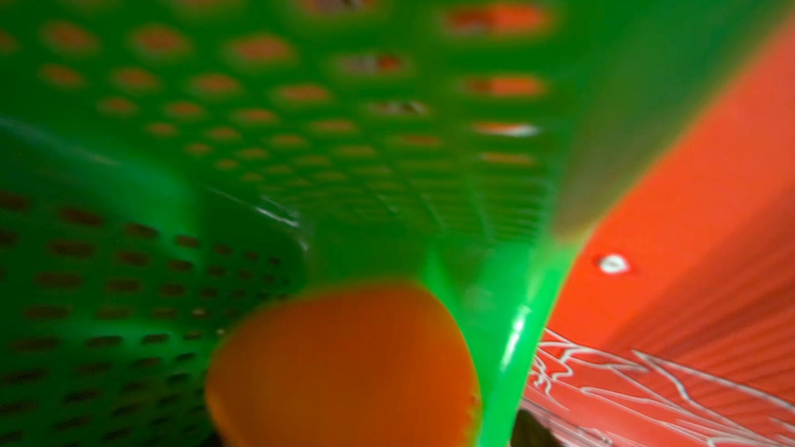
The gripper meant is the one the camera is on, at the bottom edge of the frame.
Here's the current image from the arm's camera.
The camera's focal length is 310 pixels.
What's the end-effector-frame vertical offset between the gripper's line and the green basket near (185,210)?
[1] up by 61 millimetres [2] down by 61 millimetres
1
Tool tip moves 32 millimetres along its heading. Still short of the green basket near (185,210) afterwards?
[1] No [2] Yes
1
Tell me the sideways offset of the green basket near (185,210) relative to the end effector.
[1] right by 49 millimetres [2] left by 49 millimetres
2
